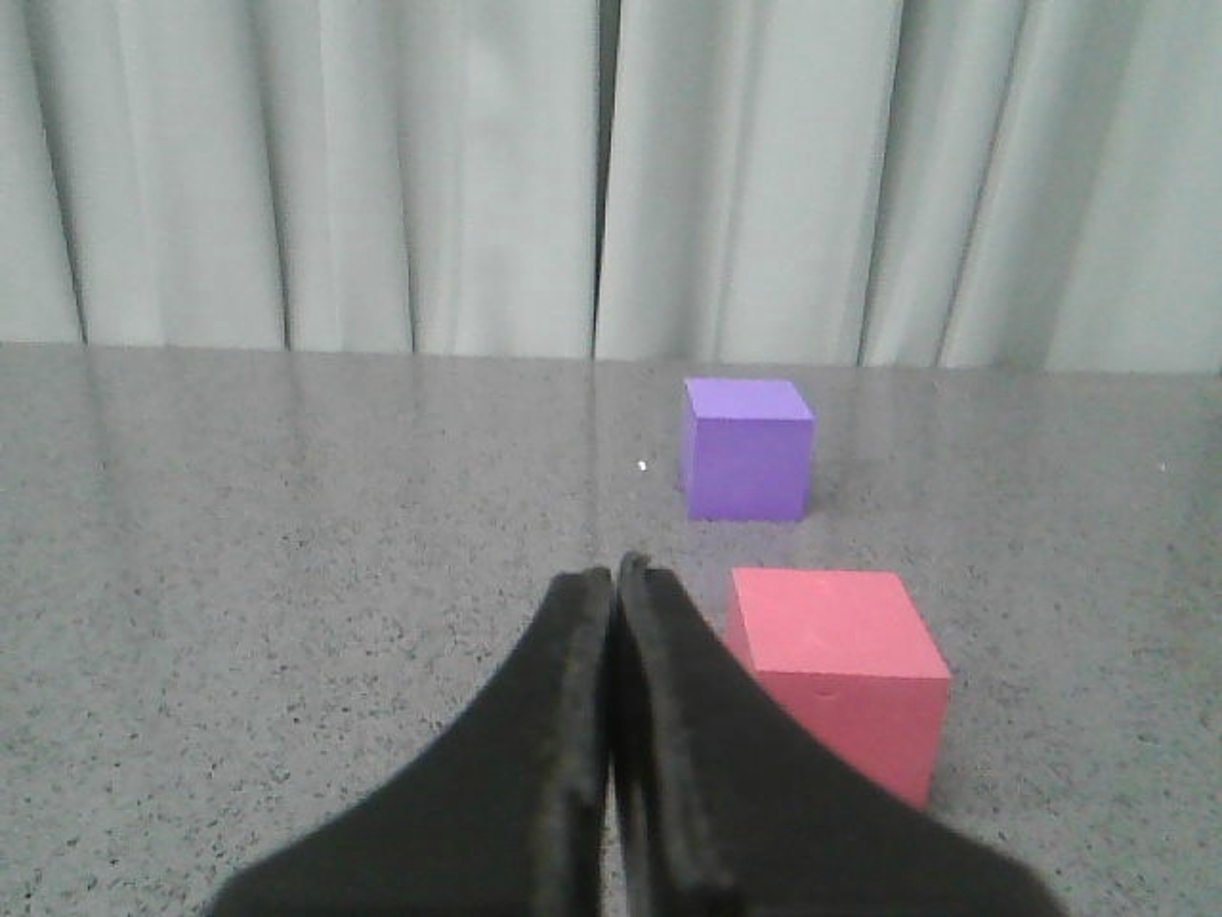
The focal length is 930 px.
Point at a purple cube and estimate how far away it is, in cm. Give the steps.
Position in the image: (749, 428)
Endpoints: (747, 381), (747, 518)
Apparent size = 518 - 381 = 137 px
Real size ≈ 7.6 cm
Distance from the camera = focal length * real size / apparent size = 930 * 7.6 / 137 = 51.6 cm
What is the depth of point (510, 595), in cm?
42.5
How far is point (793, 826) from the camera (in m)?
0.065
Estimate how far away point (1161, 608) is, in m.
0.433
